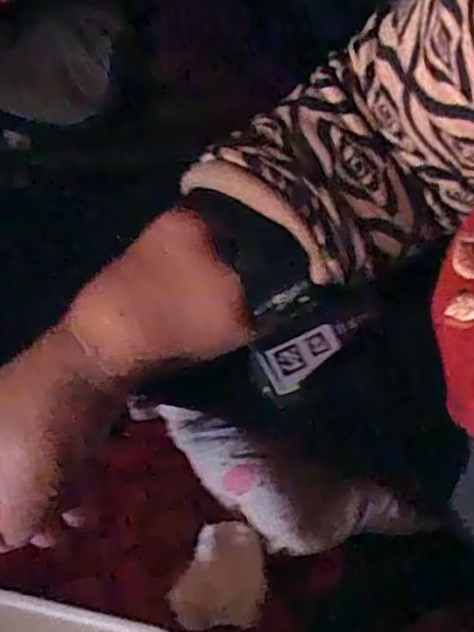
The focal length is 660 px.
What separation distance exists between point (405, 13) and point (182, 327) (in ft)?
0.58

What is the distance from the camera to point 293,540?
377 mm

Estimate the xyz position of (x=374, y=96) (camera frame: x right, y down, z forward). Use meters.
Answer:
(0.068, -0.107, 0.317)

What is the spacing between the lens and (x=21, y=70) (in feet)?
1.88

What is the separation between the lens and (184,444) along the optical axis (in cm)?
42.8

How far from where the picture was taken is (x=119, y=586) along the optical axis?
1.374 feet

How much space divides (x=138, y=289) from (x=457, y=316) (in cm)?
14.7

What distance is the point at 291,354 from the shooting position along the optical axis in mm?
314

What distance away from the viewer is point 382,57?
0.30 meters

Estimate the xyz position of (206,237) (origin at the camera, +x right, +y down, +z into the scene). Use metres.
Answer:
(-0.013, -0.037, 0.318)

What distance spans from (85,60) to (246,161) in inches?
12.22

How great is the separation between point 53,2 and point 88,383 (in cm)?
37.4

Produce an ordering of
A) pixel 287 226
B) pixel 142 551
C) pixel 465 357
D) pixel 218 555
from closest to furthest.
1. pixel 465 357
2. pixel 287 226
3. pixel 218 555
4. pixel 142 551

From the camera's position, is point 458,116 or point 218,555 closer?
point 458,116

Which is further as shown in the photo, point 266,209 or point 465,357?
point 266,209

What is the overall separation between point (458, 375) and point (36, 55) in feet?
1.50

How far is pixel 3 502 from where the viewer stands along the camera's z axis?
32.7 centimetres

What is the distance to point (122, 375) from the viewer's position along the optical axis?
0.32m

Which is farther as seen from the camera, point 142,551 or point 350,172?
point 142,551

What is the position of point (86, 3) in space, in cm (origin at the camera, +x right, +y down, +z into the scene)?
(-11.7, -25.1, 55.4)

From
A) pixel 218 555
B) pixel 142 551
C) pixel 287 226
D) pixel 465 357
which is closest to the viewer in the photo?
pixel 465 357

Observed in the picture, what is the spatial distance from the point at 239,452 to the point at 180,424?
0.164 ft

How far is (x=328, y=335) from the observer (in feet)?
1.05
